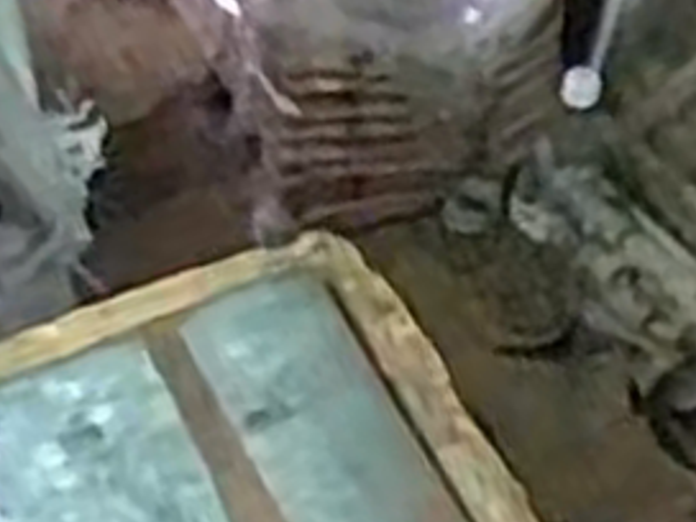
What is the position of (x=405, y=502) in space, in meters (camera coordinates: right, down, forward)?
(0.015, 0.062, 0.473)

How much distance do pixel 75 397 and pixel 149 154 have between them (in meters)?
1.466

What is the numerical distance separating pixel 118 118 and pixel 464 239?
40.8 cm

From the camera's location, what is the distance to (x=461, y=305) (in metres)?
1.796

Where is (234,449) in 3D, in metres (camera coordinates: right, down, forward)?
(-0.030, 0.050, 0.485)

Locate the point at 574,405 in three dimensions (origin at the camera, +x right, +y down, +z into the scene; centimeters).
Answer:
(21.3, 13.6, 174.9)

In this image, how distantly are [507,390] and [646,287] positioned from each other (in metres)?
0.169

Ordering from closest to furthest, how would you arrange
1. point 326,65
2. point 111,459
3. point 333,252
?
point 111,459
point 333,252
point 326,65

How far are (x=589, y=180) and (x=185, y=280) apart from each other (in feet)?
4.113

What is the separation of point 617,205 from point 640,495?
10.79 inches

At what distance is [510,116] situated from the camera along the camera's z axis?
5.963 ft

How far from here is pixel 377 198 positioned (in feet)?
5.910

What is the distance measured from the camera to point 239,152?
77.90 inches

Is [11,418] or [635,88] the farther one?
[635,88]

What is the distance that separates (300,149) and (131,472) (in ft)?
4.202

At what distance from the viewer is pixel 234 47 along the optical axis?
76.69 inches

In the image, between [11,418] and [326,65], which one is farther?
[326,65]

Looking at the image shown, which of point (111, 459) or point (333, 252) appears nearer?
point (111, 459)

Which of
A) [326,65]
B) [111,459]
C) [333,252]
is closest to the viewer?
[111,459]

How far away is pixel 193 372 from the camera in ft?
1.639

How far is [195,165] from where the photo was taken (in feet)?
6.411

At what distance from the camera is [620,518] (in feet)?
5.463

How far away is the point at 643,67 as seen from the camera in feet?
6.136
